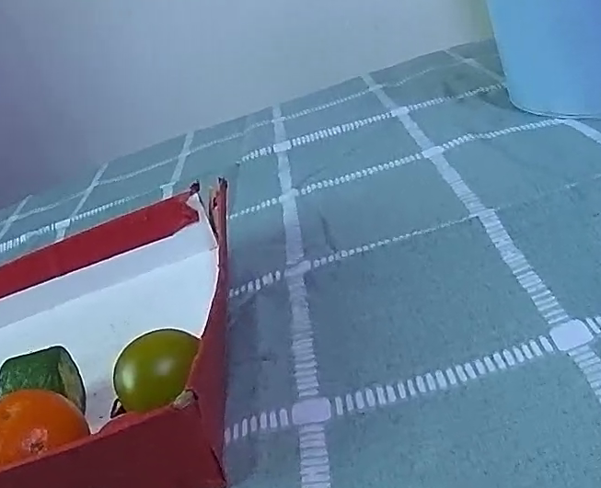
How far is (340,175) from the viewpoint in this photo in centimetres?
41.8

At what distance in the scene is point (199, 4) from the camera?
1.097 metres

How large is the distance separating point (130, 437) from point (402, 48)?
3.214 ft

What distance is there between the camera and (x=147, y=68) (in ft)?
3.817

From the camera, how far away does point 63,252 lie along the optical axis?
1.187 feet

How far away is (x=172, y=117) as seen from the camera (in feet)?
3.927

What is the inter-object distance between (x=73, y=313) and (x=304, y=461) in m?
0.193

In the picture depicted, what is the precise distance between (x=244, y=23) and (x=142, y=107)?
24.6 centimetres

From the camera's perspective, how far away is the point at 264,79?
3.729ft

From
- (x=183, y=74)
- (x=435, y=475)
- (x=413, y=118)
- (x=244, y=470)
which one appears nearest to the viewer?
(x=435, y=475)

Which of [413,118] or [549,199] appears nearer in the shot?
[549,199]

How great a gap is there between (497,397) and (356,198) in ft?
0.630

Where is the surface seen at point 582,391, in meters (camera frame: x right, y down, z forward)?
(0.084, 0.041, 0.188)

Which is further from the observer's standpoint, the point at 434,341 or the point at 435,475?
the point at 434,341

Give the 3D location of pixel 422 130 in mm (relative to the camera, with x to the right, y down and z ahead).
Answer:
(81, -75, 448)

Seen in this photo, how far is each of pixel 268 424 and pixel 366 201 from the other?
0.175 m

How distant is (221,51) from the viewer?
112.8cm

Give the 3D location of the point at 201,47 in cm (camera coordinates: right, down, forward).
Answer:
(-16.0, -33.7, 112.9)

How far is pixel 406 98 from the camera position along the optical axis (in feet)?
1.740

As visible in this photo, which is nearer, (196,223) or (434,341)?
(434,341)

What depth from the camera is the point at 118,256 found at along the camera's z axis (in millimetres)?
361

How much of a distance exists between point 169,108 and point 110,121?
0.393 ft

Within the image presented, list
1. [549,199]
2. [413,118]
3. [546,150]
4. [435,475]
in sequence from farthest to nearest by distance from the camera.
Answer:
[413,118], [546,150], [549,199], [435,475]
